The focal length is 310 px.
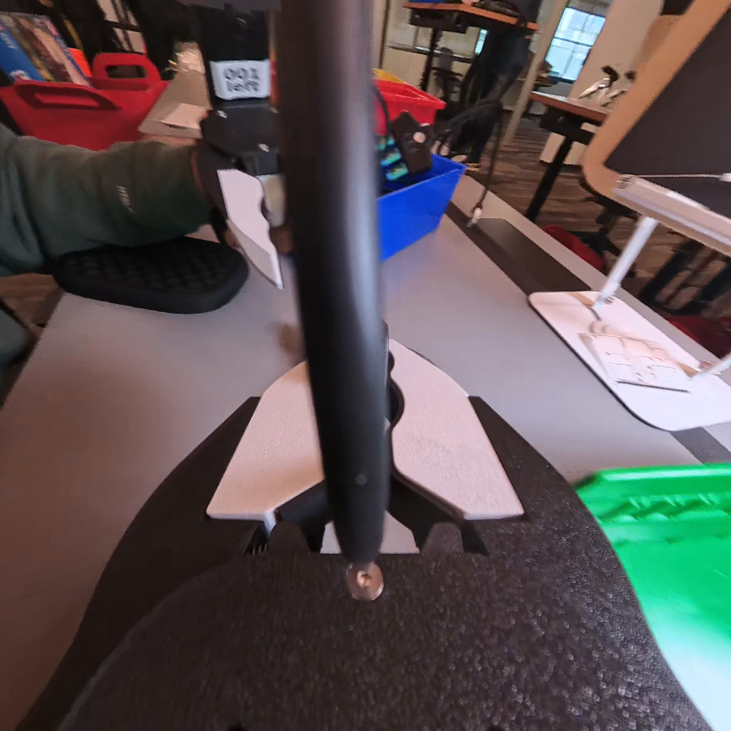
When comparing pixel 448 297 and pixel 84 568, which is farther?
pixel 448 297

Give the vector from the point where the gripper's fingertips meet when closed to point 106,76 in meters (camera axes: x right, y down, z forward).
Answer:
(-0.820, -0.905, 0.826)

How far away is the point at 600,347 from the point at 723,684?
288 millimetres

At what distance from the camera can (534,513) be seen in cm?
6.3

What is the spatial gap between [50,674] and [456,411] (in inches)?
8.92

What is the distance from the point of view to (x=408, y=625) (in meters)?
0.045

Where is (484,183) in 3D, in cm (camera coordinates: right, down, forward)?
(129.7, -199.2, 335.3)

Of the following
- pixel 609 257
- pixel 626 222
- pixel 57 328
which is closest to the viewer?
pixel 57 328

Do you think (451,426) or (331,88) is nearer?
(331,88)

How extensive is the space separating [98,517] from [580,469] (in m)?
0.356

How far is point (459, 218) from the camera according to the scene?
608 mm

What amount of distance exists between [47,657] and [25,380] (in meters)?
0.197

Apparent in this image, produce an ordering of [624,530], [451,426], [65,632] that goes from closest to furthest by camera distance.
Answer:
1. [451,426]
2. [65,632]
3. [624,530]

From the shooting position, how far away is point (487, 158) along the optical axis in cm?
412.3

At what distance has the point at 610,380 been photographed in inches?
13.31

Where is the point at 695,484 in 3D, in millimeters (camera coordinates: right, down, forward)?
(170, 61, 157)

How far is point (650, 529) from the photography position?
0.205m

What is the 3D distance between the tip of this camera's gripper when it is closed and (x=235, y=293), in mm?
262

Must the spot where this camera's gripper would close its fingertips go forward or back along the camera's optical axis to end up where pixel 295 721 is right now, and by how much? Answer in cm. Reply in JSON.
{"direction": "back", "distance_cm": 10.7}

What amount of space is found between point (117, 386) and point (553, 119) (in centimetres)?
243.0

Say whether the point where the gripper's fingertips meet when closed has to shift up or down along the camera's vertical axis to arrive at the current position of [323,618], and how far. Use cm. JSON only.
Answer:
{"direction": "down", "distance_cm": 4.6}

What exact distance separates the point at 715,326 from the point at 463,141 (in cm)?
289.9

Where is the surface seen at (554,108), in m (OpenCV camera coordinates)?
(1.065, -1.444, 1.725)

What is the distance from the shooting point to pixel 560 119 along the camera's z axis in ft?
5.647

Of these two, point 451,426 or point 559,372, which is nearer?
point 451,426

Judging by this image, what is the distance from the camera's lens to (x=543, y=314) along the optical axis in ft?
1.346

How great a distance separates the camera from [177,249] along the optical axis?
1.182 ft
